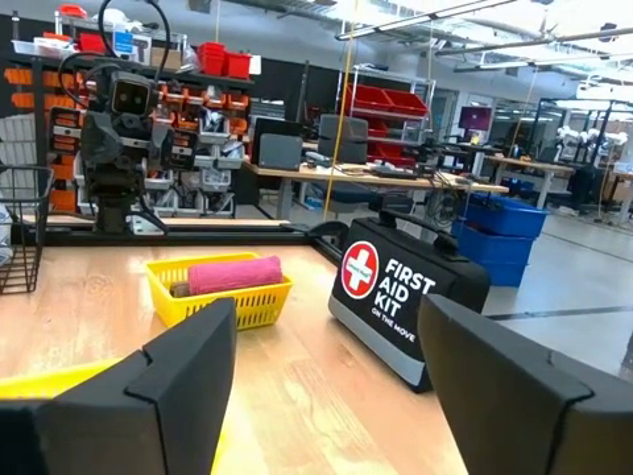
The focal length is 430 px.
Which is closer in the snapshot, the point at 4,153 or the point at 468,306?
the point at 468,306

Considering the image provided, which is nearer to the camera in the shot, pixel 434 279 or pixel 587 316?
pixel 434 279

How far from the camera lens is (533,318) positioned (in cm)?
256.3

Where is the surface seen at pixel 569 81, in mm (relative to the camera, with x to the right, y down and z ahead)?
(3112, -1933, 5465)

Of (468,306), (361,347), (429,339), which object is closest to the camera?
(429,339)

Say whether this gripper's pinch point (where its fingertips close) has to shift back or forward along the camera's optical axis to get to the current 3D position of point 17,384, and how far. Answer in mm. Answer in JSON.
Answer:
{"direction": "forward", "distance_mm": 159}

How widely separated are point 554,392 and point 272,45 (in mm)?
5393

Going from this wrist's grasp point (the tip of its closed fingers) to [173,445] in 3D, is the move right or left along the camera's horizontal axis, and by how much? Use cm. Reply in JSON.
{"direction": "left", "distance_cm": 2.4}

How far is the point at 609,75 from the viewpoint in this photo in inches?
210.67

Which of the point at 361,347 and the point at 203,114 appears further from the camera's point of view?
the point at 203,114

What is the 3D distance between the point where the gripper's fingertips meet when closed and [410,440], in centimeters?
30.0

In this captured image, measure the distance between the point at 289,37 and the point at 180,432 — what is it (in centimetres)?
545.0

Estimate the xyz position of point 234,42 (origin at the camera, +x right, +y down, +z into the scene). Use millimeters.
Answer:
(-947, -2221, 4798)

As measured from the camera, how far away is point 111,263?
2.093ft

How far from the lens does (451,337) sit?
0.090 m

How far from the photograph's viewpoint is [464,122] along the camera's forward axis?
17.143 feet

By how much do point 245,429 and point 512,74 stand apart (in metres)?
6.038

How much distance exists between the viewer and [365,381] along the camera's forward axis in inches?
17.02

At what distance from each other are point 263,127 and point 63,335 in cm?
236.9

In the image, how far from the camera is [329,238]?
33.69 inches

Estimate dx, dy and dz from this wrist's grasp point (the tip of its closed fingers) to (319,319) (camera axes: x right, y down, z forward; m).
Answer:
(0.001, 0.087, 0.439)

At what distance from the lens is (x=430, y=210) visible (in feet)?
10.148

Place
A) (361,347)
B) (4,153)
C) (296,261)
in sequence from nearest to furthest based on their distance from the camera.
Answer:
(361,347), (296,261), (4,153)

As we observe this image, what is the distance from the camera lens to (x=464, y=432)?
8.6cm

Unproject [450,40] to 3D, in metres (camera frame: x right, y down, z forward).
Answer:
(1.579, -2.342, 5.164)

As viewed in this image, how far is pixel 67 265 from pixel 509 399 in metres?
0.672

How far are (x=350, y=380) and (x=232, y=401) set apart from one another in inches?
4.84
